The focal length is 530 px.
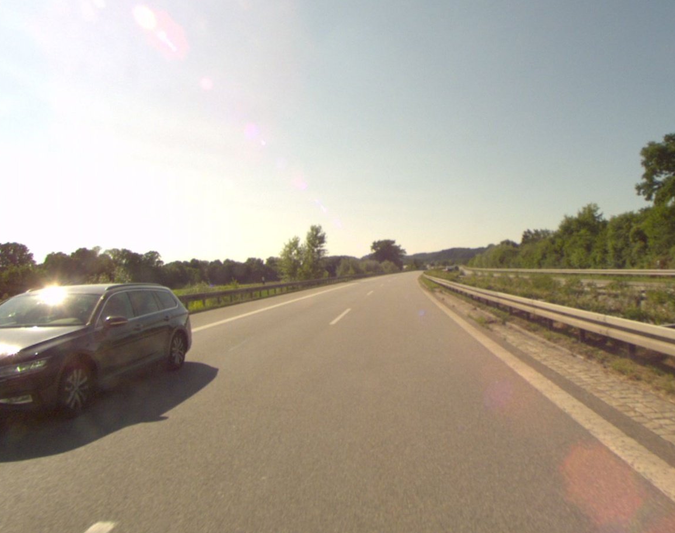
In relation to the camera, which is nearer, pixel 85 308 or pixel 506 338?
pixel 85 308

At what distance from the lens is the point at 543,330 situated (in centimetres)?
1186

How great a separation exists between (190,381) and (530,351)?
6294 millimetres

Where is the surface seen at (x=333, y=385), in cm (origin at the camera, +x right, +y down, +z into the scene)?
(-2, 173, 775)

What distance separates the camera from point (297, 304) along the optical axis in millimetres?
26557

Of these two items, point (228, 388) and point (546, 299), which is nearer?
point (228, 388)

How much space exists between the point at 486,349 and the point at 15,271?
6652cm

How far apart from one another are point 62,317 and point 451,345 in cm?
714

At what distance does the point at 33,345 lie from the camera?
6.33 meters

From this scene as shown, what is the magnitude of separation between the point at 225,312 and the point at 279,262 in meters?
43.4

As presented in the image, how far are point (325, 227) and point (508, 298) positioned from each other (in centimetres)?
6158

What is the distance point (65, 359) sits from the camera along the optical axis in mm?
6060

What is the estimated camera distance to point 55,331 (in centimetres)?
798

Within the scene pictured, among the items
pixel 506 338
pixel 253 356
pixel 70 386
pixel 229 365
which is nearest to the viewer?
pixel 70 386

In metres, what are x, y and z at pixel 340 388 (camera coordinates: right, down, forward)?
(0.08, 1.73, 7.51)

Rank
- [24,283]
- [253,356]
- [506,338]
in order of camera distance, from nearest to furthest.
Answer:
1. [253,356]
2. [506,338]
3. [24,283]

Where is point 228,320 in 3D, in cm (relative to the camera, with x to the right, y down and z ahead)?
(-367, 189, 1887)

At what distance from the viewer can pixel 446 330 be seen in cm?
1385

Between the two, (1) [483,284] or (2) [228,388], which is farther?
(1) [483,284]

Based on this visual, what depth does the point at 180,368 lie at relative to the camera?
8.94 meters

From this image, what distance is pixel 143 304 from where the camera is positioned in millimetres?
8198

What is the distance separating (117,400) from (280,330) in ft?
26.2

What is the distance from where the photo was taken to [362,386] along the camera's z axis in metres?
7.50
